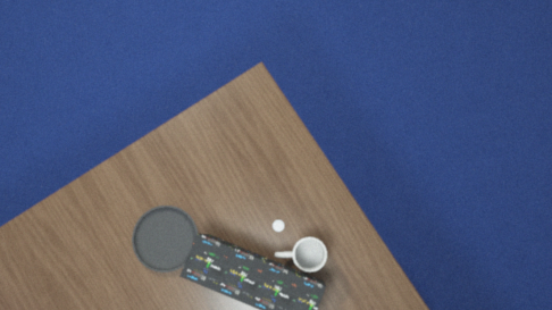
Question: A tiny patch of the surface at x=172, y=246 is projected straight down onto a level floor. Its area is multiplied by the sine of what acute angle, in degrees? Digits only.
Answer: 90

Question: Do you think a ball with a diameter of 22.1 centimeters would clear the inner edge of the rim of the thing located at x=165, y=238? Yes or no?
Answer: no

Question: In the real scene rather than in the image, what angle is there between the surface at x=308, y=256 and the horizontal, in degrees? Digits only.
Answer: 0

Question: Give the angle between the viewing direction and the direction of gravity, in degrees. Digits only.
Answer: 10

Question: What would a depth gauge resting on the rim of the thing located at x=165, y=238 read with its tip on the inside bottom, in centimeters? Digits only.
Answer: 0.9

